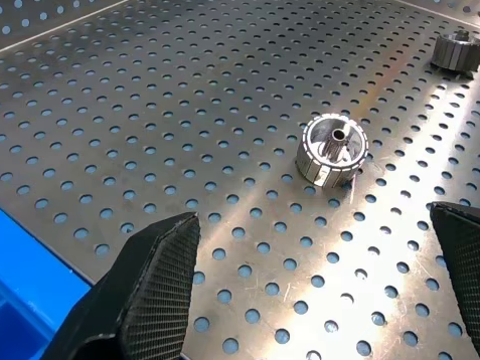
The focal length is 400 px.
How far should the jaws open to grab the metal roller @ (332, 151), in inches? -> 1.5
distance from camera to the metal roller @ (332, 151), in inches? -> 9.4
